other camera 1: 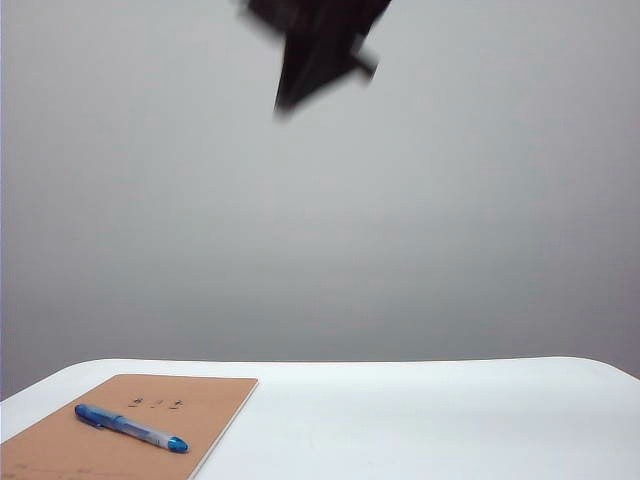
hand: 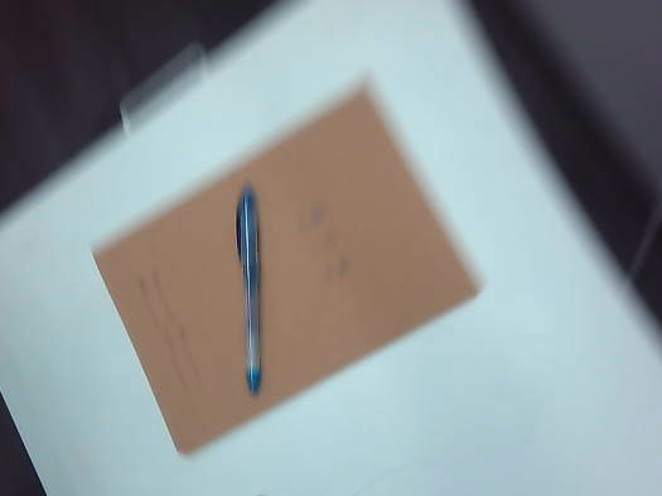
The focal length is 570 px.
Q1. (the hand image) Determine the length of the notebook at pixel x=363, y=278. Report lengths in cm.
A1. Approximately 24.8 centimetres

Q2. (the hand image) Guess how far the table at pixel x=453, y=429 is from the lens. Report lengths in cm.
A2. Approximately 40.0 centimetres

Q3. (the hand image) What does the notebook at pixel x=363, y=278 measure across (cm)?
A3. Approximately 17.5 centimetres

